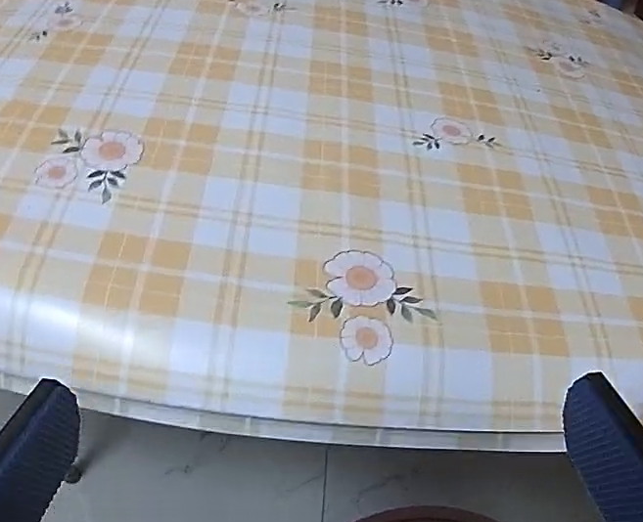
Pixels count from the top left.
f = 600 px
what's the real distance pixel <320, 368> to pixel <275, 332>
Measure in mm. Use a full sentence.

Pixel <320, 368> and pixel <275, 332> sit about 28 mm from each other.

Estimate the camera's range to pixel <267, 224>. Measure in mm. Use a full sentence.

In this image, the depth of pixel <267, 224> is roughly 336 mm.

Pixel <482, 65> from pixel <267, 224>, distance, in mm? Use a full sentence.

The straight-line distance between pixel <482, 65> and pixel <267, 224> is 283 mm.

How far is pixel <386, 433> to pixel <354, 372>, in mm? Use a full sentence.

Measured point to point, pixel <386, 433> and pixel <354, 372> are 36 mm apart.

